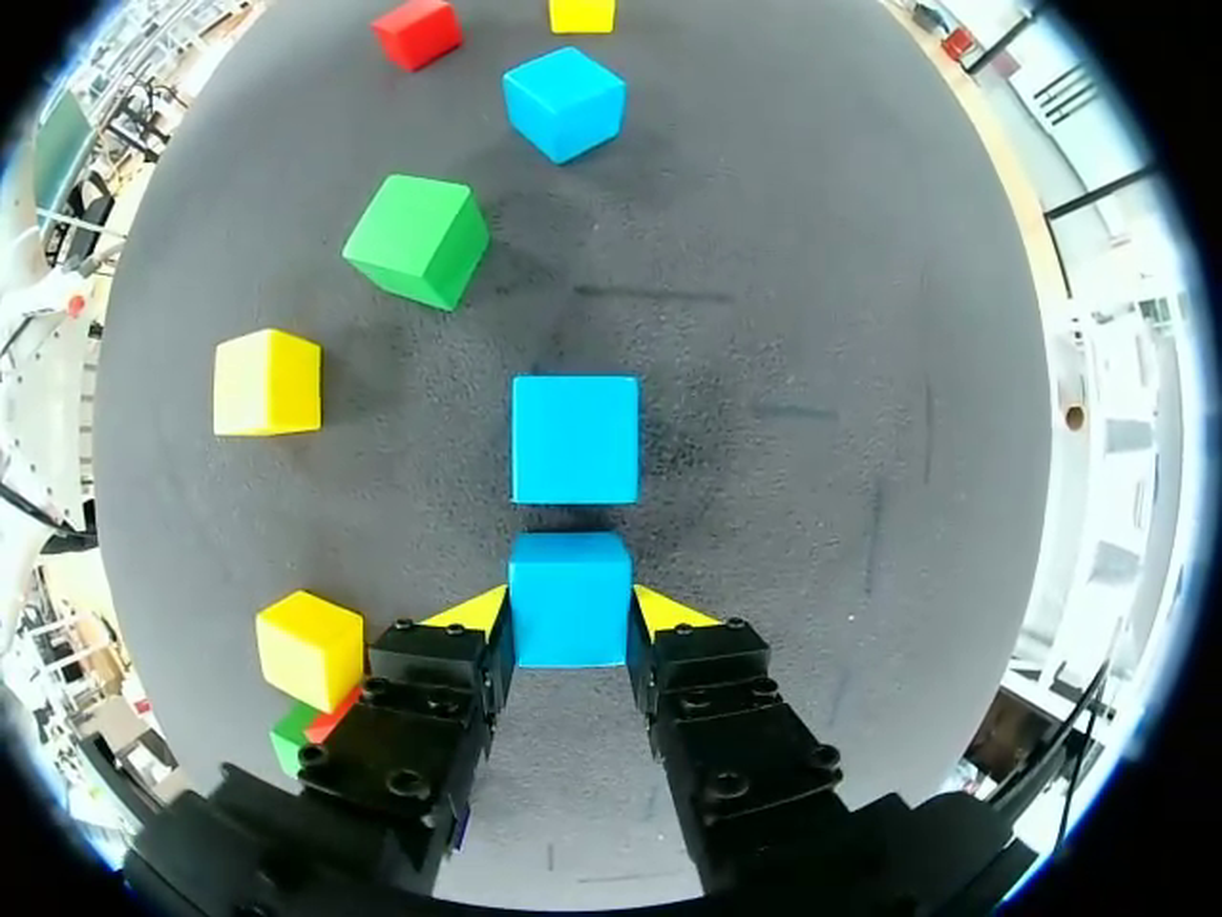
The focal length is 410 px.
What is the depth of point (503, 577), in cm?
12.3
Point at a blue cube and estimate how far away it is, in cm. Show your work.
Position in the image: (569, 598)
Edge pixels: (510, 599), (631, 599)
Size in the image = 631 − 510 = 121 px
Actual size ≈ 2.9 cm
Distance = focal length × actual size ÷ size in the image = 410 × 2.9 ÷ 121 = 9.8 cm
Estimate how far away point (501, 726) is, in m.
0.12
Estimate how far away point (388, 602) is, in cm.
12.2
